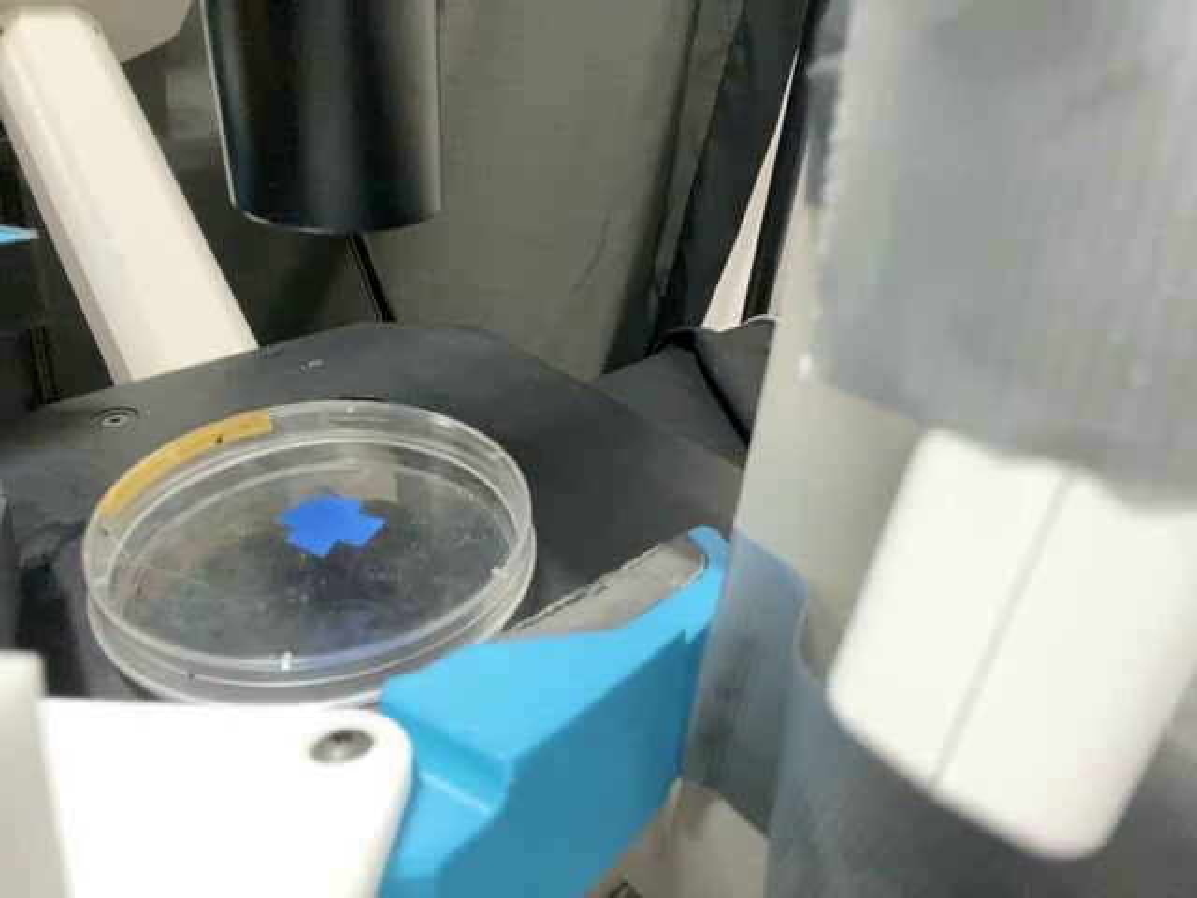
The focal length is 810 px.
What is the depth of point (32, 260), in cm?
21.9
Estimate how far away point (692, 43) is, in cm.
97.6
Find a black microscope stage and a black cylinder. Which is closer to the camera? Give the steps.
Black microscope stage: at (610, 449), depth ≈ 25.5 cm
Black cylinder: at (326, 113), depth ≈ 16.0 cm
Comparison: 16.0 < 25.5
Closer: black cylinder
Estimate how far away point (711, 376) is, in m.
0.761
